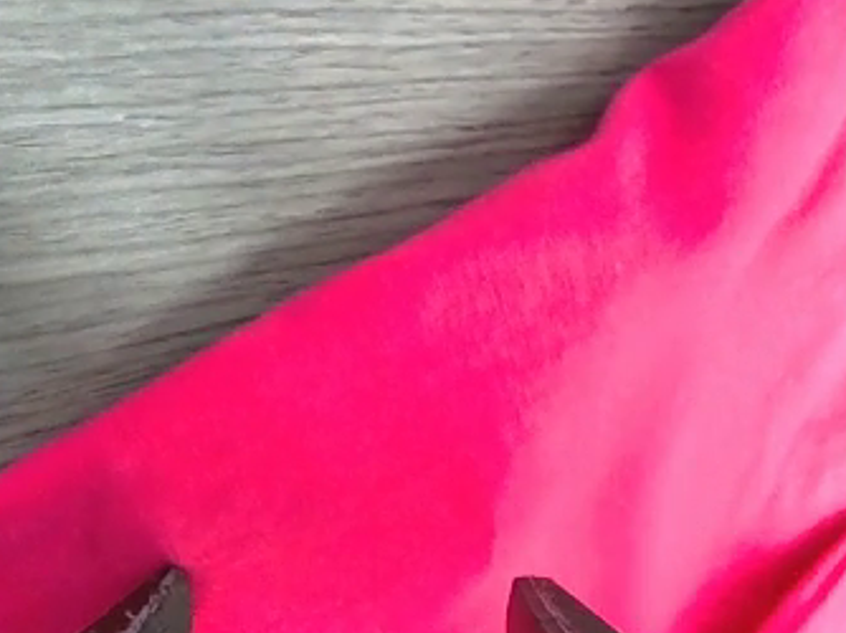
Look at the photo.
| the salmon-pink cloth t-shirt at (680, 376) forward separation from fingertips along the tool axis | 4.9 centimetres. |
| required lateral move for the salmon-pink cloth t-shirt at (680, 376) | Right. |
